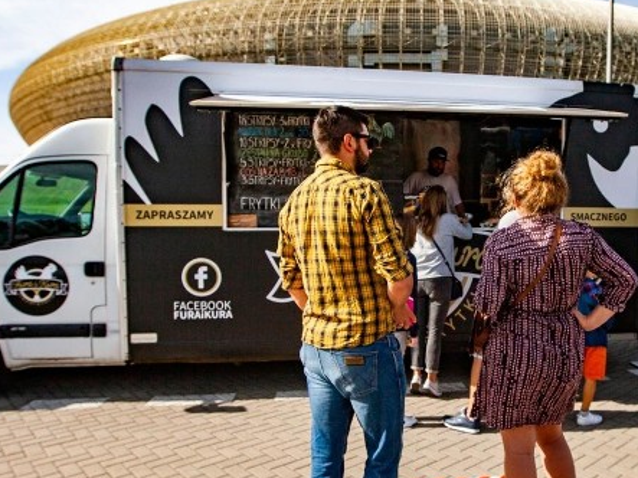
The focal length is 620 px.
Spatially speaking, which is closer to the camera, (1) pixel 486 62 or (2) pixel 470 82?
(2) pixel 470 82

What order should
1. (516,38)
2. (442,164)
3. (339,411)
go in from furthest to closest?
(516,38) → (442,164) → (339,411)

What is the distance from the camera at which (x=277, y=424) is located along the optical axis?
17.1ft

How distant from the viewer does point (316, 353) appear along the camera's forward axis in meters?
2.58

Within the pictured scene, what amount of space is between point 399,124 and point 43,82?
6304 centimetres

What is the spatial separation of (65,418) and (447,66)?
4477 cm

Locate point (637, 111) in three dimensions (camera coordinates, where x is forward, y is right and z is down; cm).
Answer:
(582, 317, -129)

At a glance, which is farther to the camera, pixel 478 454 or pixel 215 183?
pixel 215 183

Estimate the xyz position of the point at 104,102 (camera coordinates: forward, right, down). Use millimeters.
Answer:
(60796, -18631, -12129)

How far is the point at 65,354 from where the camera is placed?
611cm

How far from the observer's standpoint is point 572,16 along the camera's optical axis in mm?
45426

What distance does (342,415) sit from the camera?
8.55ft

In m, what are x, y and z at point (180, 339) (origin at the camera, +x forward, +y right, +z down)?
(5.97, -1.21, 0.91)

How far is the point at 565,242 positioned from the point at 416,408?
3171 mm

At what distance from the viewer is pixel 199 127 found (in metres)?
5.92

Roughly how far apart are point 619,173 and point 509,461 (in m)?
4.10

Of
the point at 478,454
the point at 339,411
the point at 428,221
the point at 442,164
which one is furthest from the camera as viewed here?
the point at 442,164

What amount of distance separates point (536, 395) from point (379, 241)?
39.5 inches

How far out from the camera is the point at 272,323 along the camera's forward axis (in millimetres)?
5947

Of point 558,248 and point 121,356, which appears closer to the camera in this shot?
point 558,248

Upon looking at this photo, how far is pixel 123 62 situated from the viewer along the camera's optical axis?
581 cm

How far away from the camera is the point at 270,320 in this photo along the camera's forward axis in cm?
594

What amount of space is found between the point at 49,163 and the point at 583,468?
5.20 meters
